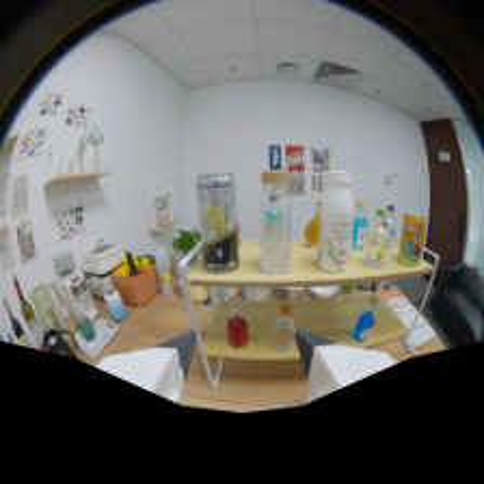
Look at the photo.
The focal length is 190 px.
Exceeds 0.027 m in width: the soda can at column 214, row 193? yes
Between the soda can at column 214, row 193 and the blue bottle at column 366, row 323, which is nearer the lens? soda can
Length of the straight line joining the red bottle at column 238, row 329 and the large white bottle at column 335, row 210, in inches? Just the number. 10
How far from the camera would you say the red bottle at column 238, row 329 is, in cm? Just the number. 31
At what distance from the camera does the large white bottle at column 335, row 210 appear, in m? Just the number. 0.23
